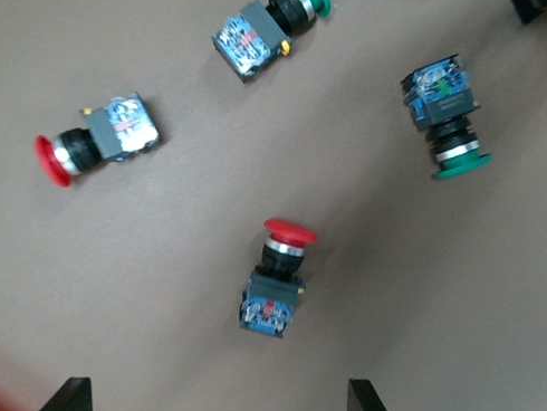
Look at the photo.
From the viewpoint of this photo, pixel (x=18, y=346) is 30.5 cm away.
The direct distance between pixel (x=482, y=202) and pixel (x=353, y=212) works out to 10.0 cm.
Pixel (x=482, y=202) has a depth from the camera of 33.6 cm.
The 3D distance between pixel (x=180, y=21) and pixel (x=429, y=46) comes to 18.1 cm.
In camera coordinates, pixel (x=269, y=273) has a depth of 29.8 cm.
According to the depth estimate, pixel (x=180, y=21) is 30.8 cm from the camera.
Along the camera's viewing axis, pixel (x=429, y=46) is 32.7 cm out.
